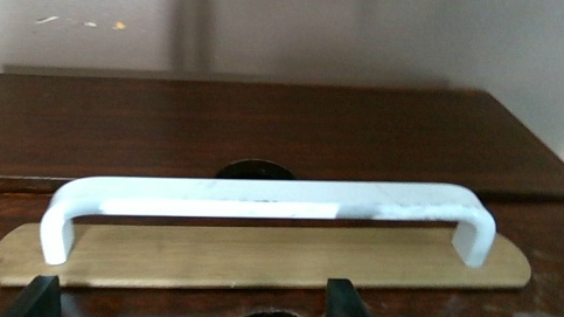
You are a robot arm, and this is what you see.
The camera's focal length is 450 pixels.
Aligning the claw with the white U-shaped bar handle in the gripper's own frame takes 3.5 centimetres left and 3.7 centimetres up.
